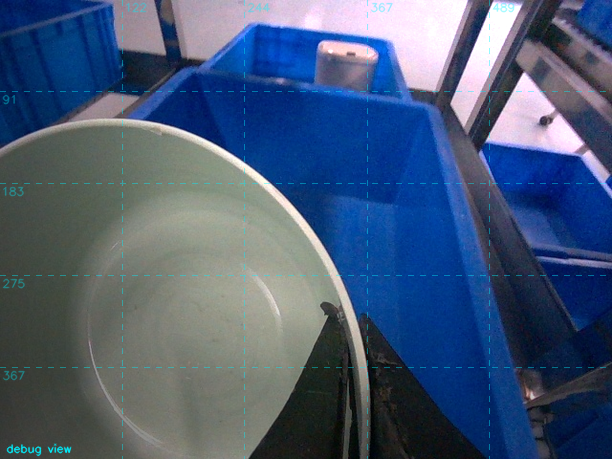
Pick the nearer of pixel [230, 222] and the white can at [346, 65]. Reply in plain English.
Pixel [230, 222], it seems.
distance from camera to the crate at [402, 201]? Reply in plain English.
The depth is 0.562 m.
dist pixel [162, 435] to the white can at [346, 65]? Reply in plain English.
Best guess: 0.800 m.
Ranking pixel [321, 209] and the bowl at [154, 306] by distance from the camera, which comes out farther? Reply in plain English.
I think pixel [321, 209].
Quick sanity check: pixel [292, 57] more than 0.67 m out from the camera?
yes
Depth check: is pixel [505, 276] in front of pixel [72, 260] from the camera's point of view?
no
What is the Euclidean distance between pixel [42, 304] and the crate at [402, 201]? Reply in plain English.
Approximately 0.497 m.
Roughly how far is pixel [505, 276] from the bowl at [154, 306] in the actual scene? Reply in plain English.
Straight line: 0.542 m.
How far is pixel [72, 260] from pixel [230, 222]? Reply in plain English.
Just about 0.054 m.
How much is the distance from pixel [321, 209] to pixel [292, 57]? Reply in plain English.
About 0.495 m apart.
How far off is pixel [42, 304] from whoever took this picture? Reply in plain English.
I'd say 0.120 m.
